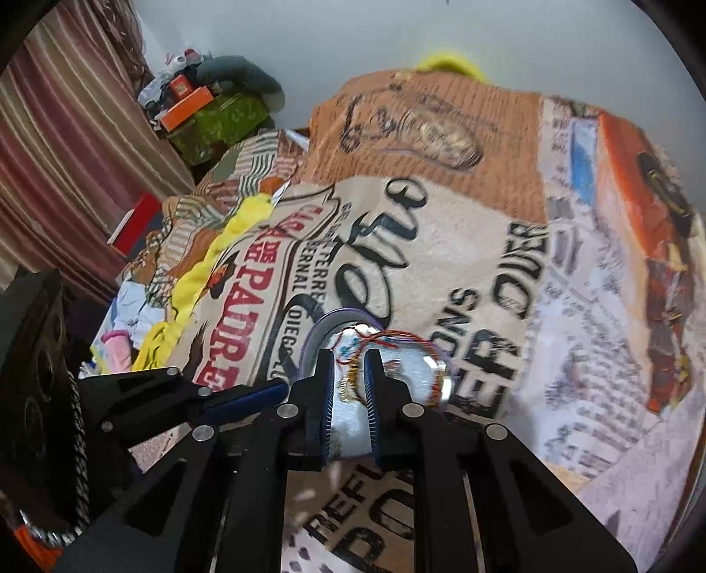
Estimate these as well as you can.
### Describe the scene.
A black gripper reaches over a bed-like surface covered in fabric with newspaper-style prints and lettering. Between its jaws is a round, shiny object with red and gold strands on it. Behind are a striped curtain, a pile of assorted items and a pale wall.

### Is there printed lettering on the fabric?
Yes, there is.

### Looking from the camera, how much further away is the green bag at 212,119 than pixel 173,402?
37.5in.

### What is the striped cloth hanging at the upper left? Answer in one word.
Curtain

